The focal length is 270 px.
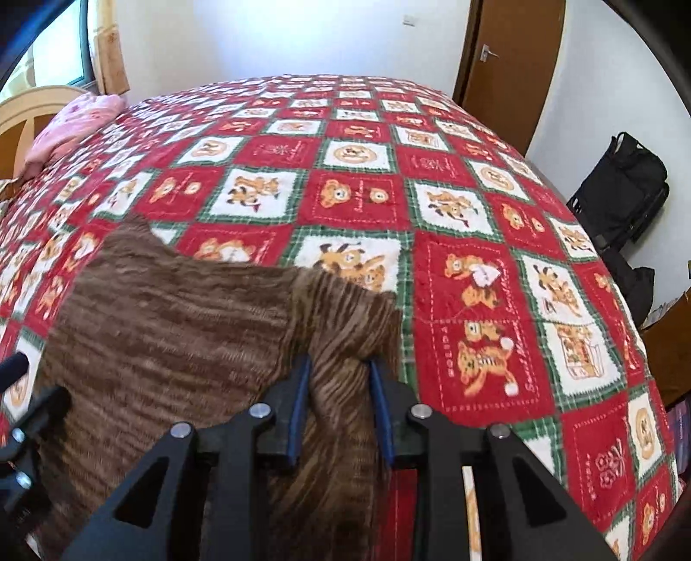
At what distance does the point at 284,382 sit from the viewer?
9.0cm

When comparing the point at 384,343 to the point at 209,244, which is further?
the point at 209,244

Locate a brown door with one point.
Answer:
(509,64)

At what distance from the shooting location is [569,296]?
16.1cm

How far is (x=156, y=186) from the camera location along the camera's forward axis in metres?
0.212

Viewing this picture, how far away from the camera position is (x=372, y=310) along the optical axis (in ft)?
0.401

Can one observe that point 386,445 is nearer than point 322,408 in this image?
Yes

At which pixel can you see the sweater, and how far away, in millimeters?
(341, 345), 110 millimeters

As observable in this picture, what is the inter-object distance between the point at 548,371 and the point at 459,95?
1.763 meters

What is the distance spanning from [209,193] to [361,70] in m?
1.458

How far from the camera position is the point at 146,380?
0.304 feet

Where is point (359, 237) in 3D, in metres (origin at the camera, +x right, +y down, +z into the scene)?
(0.012, -0.042, 0.178)

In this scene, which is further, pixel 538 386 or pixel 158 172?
pixel 158 172

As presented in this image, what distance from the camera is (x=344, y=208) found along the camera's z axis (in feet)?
0.649

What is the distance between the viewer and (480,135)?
1.169 ft

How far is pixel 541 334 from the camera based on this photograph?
13.9 cm

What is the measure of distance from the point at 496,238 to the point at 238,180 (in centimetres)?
22.8

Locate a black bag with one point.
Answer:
(622,190)

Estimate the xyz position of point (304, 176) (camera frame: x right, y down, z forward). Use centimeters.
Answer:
(-3.3, -11.2, 22.3)

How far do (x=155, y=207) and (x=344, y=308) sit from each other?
202mm
